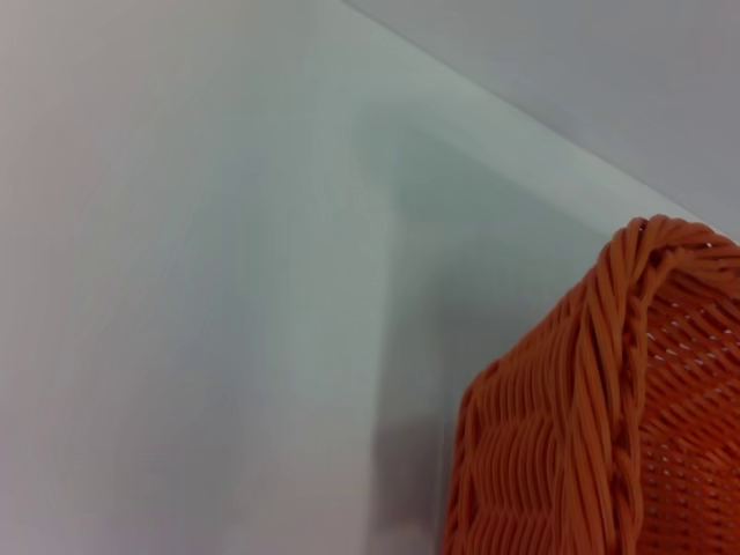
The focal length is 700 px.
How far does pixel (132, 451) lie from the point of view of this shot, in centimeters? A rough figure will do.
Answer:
21 cm.
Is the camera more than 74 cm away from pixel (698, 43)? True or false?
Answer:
False.
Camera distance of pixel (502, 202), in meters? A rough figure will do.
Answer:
0.35 m.
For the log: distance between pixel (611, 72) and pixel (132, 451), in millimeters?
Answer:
301 mm.
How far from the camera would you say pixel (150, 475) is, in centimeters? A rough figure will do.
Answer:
21 cm.
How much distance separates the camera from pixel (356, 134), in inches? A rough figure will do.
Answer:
12 in.
